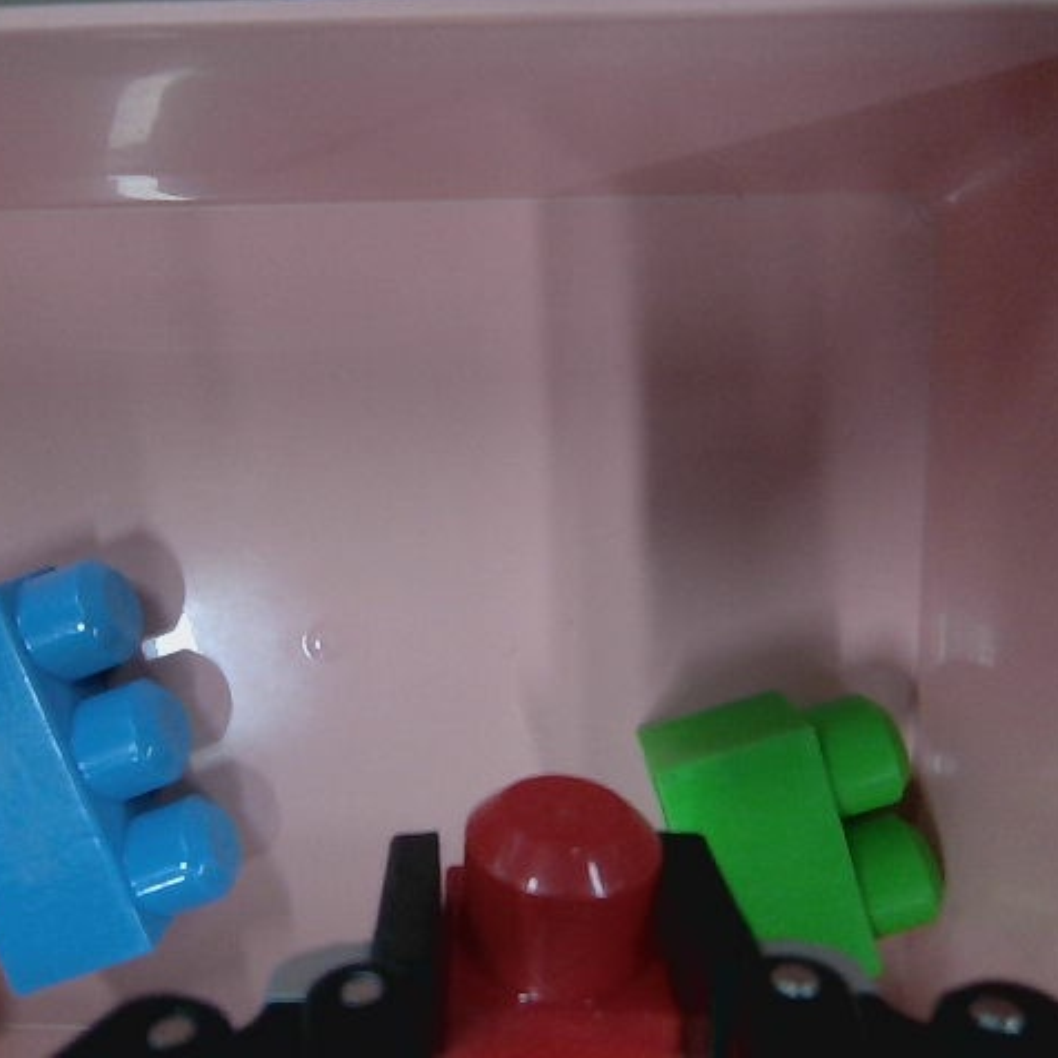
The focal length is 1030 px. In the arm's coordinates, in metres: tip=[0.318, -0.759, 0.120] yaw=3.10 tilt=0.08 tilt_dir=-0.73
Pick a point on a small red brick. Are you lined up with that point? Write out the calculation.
Small red brick: pixel (561, 883)
Where the gripper would land: (549, 903)
Error right in the image ≈ 0.001 m
Error up in the image ≈ 0.017 m
Image right, in the arm's axes = (cos(yaw), sin(yaw)) = (cos(3.10), sin(3.10)) = (-0.999, 0.042)
Image up, in the arm's axes = (-sin(yaw), cos(yaw)) = (-0.042, -0.999)
Move = error right × image right + error up × image up = 0.001 × (-0.999, 0.042) + 0.017 × (-0.042, -0.999) = (-0.002, -0.017) m
New position = tip + move = (0.318, -0.759) + (-0.002, -0.017) = (0.316, -0.776) m
Distance to move = √((-0.002)² + (-0.017)²) = 0.017 m
Lined up (within 0.02 m)? 0.017 < 0.02, so yes
